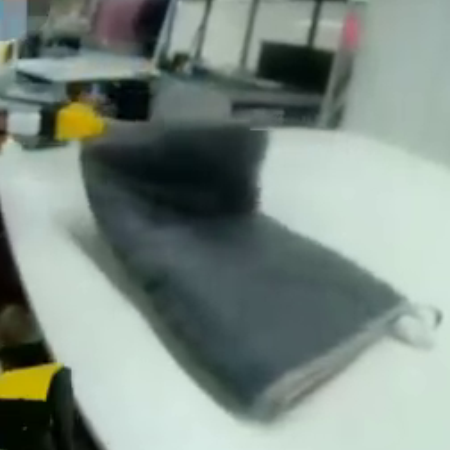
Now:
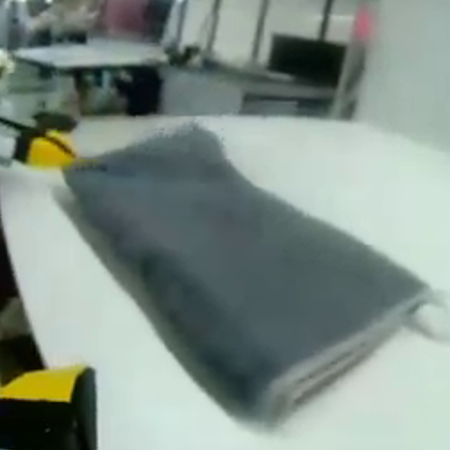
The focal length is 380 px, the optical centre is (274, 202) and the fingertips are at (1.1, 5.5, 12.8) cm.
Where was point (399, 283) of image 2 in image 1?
[380, 296]
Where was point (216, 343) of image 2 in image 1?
[215, 352]
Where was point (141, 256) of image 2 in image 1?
[145, 271]
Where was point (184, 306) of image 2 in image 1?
[186, 317]
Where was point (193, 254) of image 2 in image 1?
[192, 270]
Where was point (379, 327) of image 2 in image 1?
[363, 337]
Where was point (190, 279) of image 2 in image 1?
[189, 292]
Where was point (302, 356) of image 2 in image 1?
[294, 364]
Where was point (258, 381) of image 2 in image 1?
[253, 388]
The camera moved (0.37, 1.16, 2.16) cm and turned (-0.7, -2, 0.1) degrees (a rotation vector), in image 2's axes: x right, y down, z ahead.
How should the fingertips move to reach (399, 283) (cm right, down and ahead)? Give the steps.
In image 1: (380, 296)
Lens distortion: small
Corrected for the turn = (380, 296) rotated by (0.7, 2, -0.1) degrees = (394, 292)
Shift in y = 292 - 283 = 9 px, too small to triangulate
Estimated depth ≈ 26.6 cm
Right of the camera ≈ 9.3 cm
Down from the camera ≈ 6.1 cm
From the fingertips = (right, down, depth) - fingertips = (9.3, 6.1, 26.6) - (1.1, 5.5, 12.8) = (8.2, 0.6, 13.8) cm
Would closing now pinch that exact spot? no
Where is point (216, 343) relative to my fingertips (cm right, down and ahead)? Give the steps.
In image 1: (215, 352)
Lens distortion: too large to triangulate
Estimated depth ≈ 18.7 cm
Right of the camera ≈ -3.0 cm
Down from the camera ≈ 7.4 cm
From the fingertips = (right, down, depth) - fingertips = (-3.0, 7.4, 18.7) - (1.1, 5.5, 12.8) = (-4.1, 1.9, 5.9) cm
Would closing now pinch that exact spot? no
